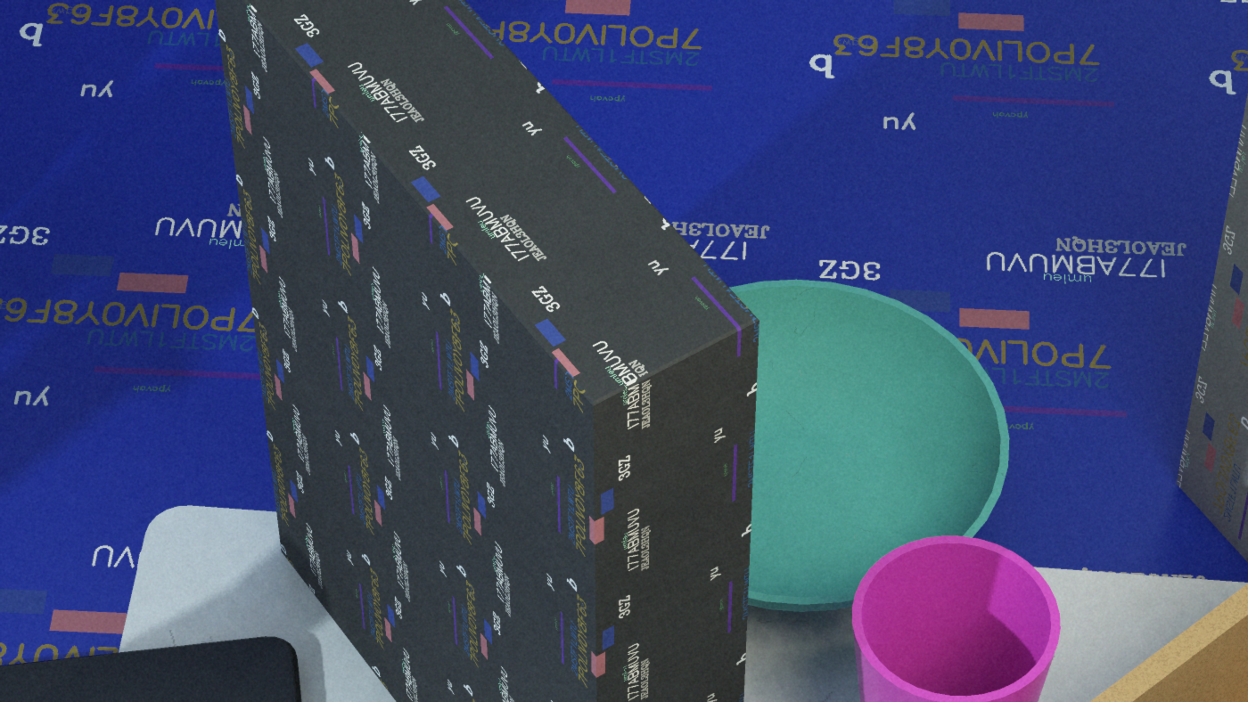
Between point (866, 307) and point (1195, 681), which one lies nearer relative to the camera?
point (1195, 681)

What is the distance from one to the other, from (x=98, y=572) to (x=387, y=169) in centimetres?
31.5

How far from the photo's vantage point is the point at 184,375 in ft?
4.37

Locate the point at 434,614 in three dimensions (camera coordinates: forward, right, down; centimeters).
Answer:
(115.5, -6.0, 8.3)

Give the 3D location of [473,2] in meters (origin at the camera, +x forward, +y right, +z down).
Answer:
(1.458, -0.060, -0.139)

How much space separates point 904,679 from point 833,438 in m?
0.13

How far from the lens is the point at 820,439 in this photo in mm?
1306

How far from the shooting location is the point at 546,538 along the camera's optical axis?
103.1cm

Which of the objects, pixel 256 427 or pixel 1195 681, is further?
pixel 256 427

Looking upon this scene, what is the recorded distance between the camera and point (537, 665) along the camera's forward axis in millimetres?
1088

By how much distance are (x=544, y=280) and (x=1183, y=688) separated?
11.89 inches

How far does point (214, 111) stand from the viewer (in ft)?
4.66

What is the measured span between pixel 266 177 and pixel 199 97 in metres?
0.33

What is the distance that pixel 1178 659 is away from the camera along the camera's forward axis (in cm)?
115.6

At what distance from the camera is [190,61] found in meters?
1.44

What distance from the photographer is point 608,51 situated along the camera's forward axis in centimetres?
144.0

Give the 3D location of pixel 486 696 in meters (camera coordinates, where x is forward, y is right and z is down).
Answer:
(1.146, -0.043, 0.108)

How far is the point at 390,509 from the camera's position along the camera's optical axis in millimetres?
1147

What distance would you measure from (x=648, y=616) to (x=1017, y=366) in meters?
0.33

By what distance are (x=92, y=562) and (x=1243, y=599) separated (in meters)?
0.40

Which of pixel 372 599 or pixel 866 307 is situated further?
pixel 866 307
